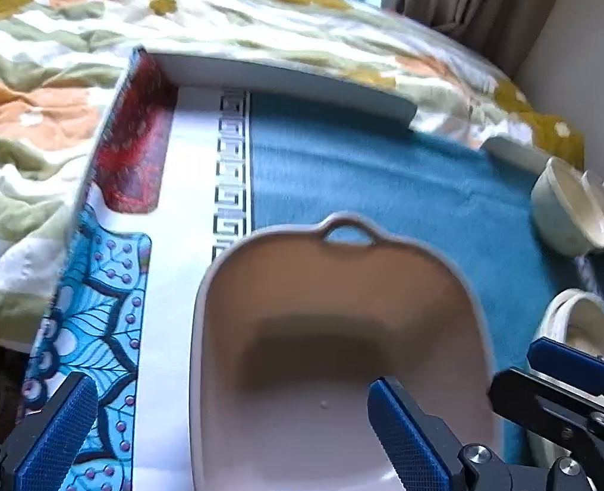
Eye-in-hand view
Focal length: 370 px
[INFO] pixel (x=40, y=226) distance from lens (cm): 35.7
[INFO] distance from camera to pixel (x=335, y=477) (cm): 16.9
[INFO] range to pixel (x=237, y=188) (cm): 25.2
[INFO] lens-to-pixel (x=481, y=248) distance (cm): 30.5
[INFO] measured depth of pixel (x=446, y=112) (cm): 70.6
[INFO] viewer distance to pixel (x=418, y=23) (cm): 114.7
